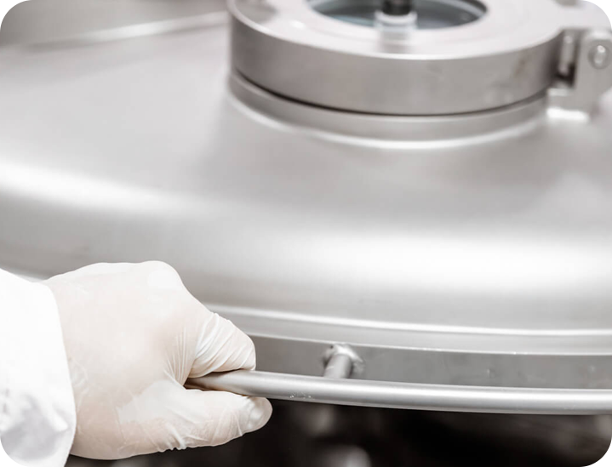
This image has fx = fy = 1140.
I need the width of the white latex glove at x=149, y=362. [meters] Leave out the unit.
0.097
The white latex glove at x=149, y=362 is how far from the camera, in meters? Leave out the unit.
0.566
